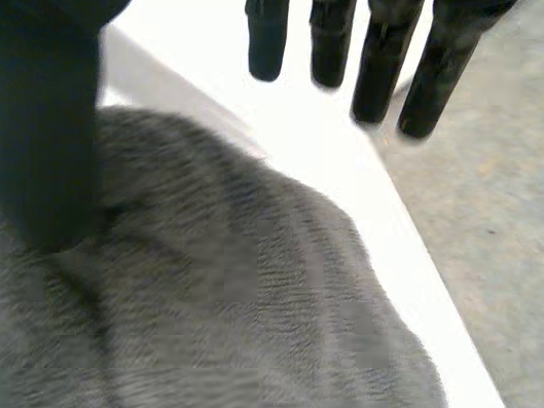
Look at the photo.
Distance from camera: which is greater, the spot at (483, 260) or the spot at (131, 15)?
the spot at (483, 260)
Could you estimate how far the spot at (445, 131) is from the camera? Measure in cm.
74.7 centimeters
Determine whether the spot at (528, 138) is located at a distance greater than 100 centimeters from the camera.
no
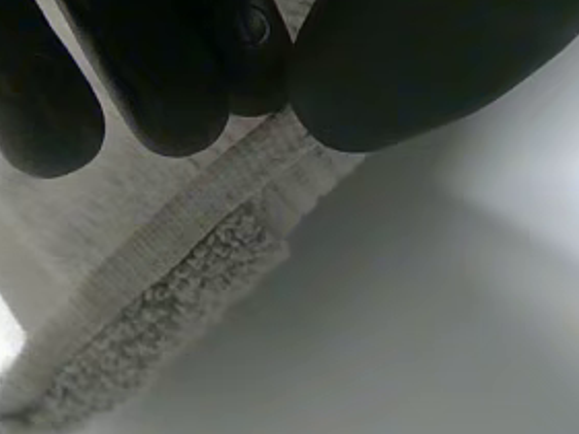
Distance from camera: which is greater, the spot at (27, 268) or the spot at (326, 258)?
the spot at (27, 268)
Could you estimate how far the spot at (62, 245) is from the camera? Measure in cm.
23.7 centimeters
Determine whether the spot at (371, 258) is located at a distance greater than 40 centimeters from the camera.
no
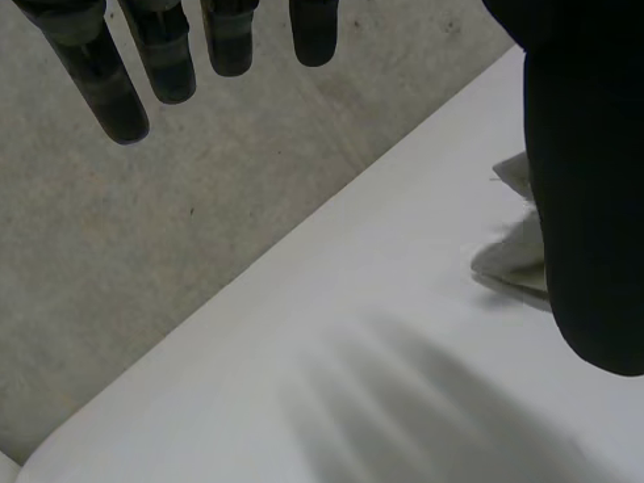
Distance from camera: which is greater, the spot at (204, 124) or the spot at (314, 260)?
the spot at (204, 124)
Could you estimate how far the spot at (17, 158) is from the camera? Measure in cm.
57.4 centimeters
Determine whether the spot at (263, 313) is located at a distance greater than 20 centimeters from the camera.
yes
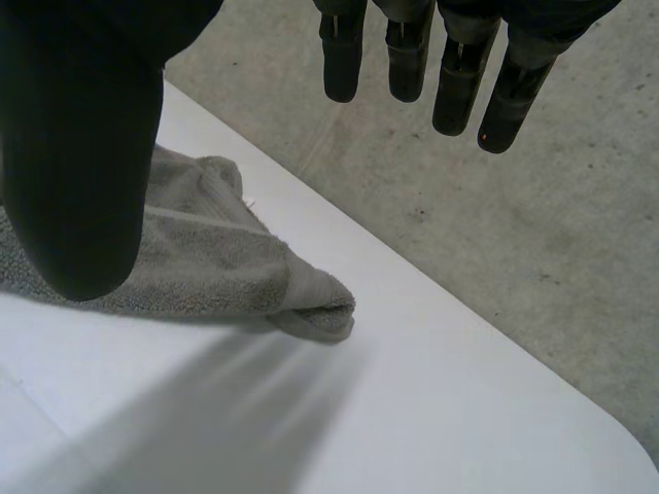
Distance from camera: which is greater, the spot at (62, 471) or the spot at (415, 141)?
the spot at (415, 141)
Could you estimate how far the spot at (622, 333) is from the camera? Measure in cm.
56.5 centimeters
Determine whether the spot at (62, 455) is located at a distance greater than 40 centimeters from the camera.
no
